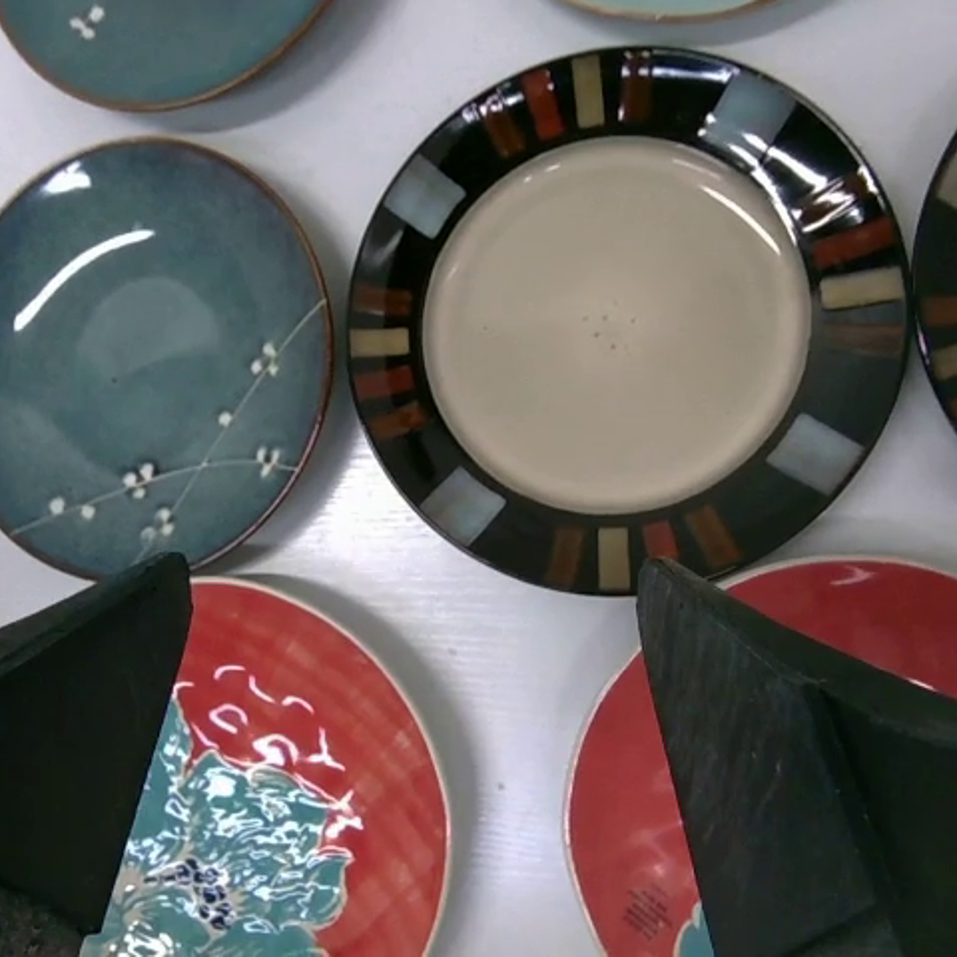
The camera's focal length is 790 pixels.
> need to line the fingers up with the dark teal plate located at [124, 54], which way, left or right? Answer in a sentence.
It's left for the dark teal plate located at [124, 54].
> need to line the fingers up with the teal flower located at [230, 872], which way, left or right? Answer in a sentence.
It's left for the teal flower located at [230, 872].
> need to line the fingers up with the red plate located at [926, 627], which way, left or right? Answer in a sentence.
It's right for the red plate located at [926, 627].
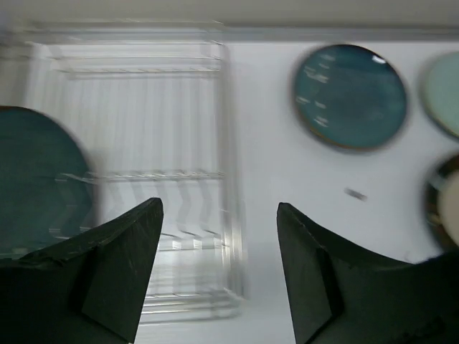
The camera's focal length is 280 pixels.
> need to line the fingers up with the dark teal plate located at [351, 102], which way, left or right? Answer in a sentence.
It's right for the dark teal plate located at [351, 102].
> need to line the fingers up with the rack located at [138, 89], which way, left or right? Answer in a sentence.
It's left for the rack.
